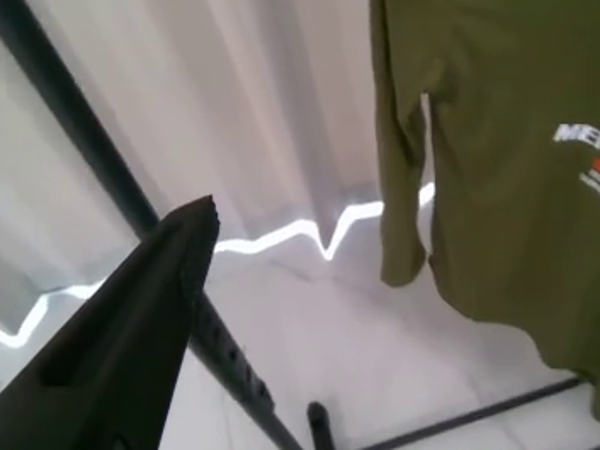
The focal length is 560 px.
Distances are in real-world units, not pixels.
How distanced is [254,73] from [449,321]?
0.669 metres

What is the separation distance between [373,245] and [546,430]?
0.585 metres

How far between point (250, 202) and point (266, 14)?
48.6cm

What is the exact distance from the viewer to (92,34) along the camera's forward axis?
3.345ft

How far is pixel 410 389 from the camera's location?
1125 millimetres

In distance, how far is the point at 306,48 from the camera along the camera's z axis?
1098 millimetres

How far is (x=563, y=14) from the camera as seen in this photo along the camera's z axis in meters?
0.367

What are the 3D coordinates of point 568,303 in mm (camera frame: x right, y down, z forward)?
(290, 85, 562)

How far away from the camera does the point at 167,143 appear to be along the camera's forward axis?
3.984ft

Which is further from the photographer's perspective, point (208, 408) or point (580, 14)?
point (208, 408)

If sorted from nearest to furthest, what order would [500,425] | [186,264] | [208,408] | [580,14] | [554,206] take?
1. [186,264]
2. [580,14]
3. [554,206]
4. [500,425]
5. [208,408]

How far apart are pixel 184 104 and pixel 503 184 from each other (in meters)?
0.784

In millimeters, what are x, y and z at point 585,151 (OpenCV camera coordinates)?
(235, -60, 427)

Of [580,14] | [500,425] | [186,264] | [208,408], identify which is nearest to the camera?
[186,264]

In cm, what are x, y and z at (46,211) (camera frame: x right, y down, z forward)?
(-52.3, -2.7, 124.5)

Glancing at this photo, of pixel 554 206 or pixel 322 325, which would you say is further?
pixel 322 325

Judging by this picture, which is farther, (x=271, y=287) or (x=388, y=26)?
(x=271, y=287)

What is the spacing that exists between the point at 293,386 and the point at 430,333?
31.9cm

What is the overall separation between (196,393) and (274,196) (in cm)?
48.6

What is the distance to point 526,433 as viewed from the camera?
978mm

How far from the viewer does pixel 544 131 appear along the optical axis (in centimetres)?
44.5

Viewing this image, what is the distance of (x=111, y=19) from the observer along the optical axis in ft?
3.287

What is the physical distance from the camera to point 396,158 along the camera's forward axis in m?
0.616
